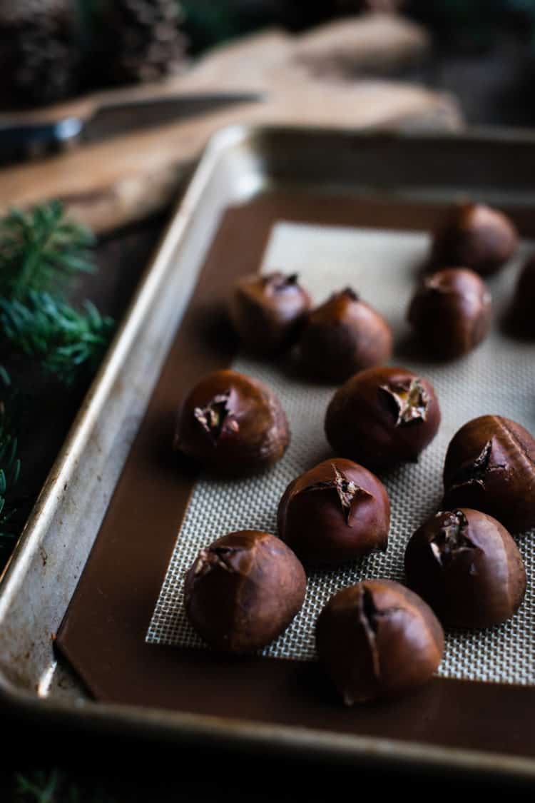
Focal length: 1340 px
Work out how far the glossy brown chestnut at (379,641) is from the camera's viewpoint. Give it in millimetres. 317
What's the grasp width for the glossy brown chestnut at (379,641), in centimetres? 3.0
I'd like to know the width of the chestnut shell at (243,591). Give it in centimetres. 3.1
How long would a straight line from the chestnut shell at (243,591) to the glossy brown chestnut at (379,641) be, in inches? 1.4
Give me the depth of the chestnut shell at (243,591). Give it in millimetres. 328
